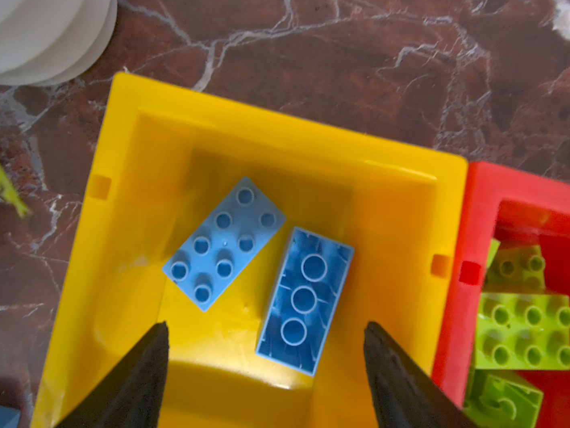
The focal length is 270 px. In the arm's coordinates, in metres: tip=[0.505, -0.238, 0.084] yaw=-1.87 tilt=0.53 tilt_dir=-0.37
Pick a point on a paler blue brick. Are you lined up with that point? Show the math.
Paler blue brick: at (223, 243)
Where the gripper would land: (258, 283)
Gap right in the picture ≈ -0.017 m
Gap up in the picture ≈ 0.026 m
Picture right, in the arm's axes = (cos(yaw), sin(yaw)) = (cos(-1.87), sin(-1.87)) = (-0.295, -0.956)
Picture up, in the arm's axes = (-sin(yaw), cos(yaw)) = (0.956, -0.295)
Move = gap right × picture right + gap up × picture up = -0.017 × (-0.295, -0.956) + 0.026 × (0.956, -0.295) = (0.030, 0.009) m
Target = tip + move = (0.505, -0.238) + (0.030, 0.009) = (0.535, -0.229) m
Length of the move = √(0.030² + 0.009²) = 0.031 m
Lined up (within 0.02 m)? 0.031 ≥ 0.02, so no
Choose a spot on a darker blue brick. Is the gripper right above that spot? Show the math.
Darker blue brick: at (305, 300)
Where the gripper would land: (258, 283)
Gap right in the picture ≈ 0.023 m
Gap up in the picture ≈ -0.001 m
Picture right, in the arm's axes = (cos(yaw), sin(yaw)) = (cos(-1.87), sin(-1.87)) = (-0.295, -0.956)
Picture up, in the arm's axes = (-sin(yaw), cos(yaw)) = (0.956, -0.295)
Move = gap right × picture right + gap up × picture up = 0.023 × (-0.295, -0.956) + (-0.001) × (0.956, -0.295) = (-0.008, -0.022) m
Target = tip + move = (0.505, -0.238) + (-0.008, -0.022) = (0.497, -0.260) m
Length of the move = √((-0.008)² + (-0.022)²) = 0.023 m
Lined up (within 0.02 m)? 0.023 ≥ 0.02, so no
